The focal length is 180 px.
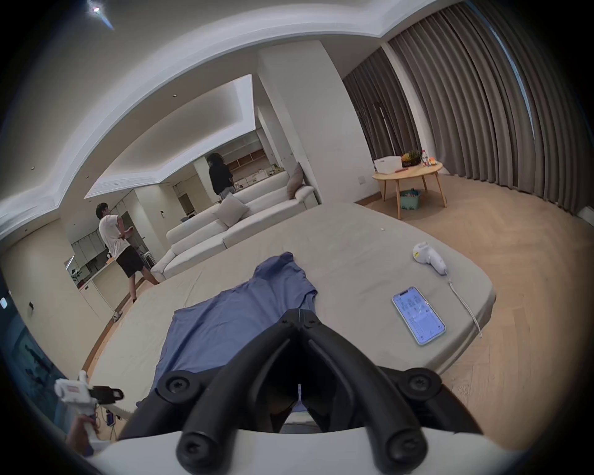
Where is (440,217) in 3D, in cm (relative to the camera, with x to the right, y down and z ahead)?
(133.1, -18.9, 126.7)

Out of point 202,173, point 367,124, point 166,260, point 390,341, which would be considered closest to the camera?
point 390,341

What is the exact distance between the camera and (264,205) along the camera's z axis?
2.547m

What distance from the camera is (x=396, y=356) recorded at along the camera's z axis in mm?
262

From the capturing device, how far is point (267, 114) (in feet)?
10.518

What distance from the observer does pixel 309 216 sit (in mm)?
1140

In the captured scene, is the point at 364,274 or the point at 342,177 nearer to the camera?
the point at 364,274

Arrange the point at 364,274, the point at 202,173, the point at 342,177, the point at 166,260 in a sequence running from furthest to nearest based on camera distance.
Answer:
the point at 202,173 > the point at 166,260 > the point at 342,177 > the point at 364,274

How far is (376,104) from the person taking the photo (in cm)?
254.1

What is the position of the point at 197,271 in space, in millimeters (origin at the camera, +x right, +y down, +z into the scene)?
(-682, 234, 1080)

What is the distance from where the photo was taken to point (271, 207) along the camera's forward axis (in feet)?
8.080

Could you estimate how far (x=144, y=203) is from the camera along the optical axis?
12.658 ft

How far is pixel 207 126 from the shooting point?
3497 millimetres

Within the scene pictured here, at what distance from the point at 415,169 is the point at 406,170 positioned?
0.345 feet

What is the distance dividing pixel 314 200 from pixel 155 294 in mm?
1931

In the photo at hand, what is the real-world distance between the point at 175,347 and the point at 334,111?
240.1 cm

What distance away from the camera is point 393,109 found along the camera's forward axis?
2.315 meters

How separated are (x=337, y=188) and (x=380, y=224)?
1434mm

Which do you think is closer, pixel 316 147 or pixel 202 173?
pixel 316 147

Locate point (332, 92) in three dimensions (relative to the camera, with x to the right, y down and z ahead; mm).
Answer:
(418, -1697, 1575)

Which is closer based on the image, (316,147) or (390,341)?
(390,341)

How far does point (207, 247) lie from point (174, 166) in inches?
179.35

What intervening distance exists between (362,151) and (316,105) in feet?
2.567
